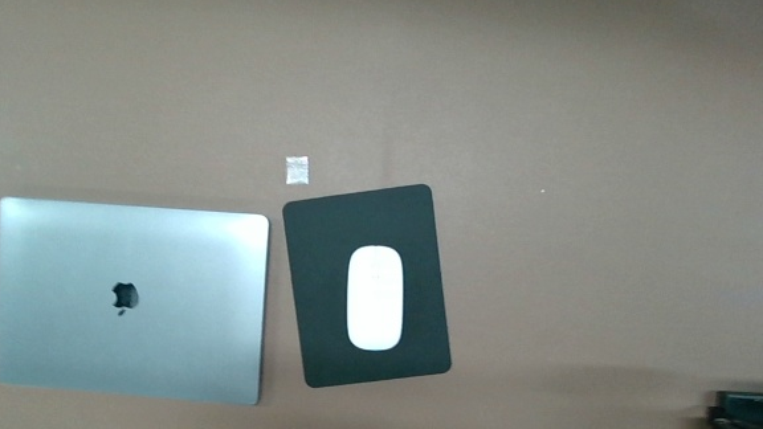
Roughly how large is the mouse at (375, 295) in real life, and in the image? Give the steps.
Actual size ≈ 11.4 cm
Endpoints: (375, 245), (375, 350)
Apparent size = 350 − 245 = 105 px
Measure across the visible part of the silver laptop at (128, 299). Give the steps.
Actual size ≈ 20.8 cm
Endpoints: (122, 392), (135, 207)
Apparent size = √((135 − 122)² + (392 − 207)²) = 185 px
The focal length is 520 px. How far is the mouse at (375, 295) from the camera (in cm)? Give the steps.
Depth = focal length × actual size / apparent size = 520 × 11.4 / 105 = 56.5 cm
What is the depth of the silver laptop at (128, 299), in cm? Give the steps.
Depth = focal length × actual size / apparent size = 520 × 20.8 / 185 = 58.5 cm
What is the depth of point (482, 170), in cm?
54.9
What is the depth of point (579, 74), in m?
0.538
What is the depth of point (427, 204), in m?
0.554
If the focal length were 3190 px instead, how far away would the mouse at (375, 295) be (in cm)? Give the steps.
Depth = focal length × actual size / apparent size = 3190 × 11.4 / 105 = 346.3 cm
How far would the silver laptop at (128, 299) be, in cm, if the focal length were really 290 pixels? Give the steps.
Depth = focal length × actual size / apparent size = 290 × 20.8 / 185 = 32.6 cm
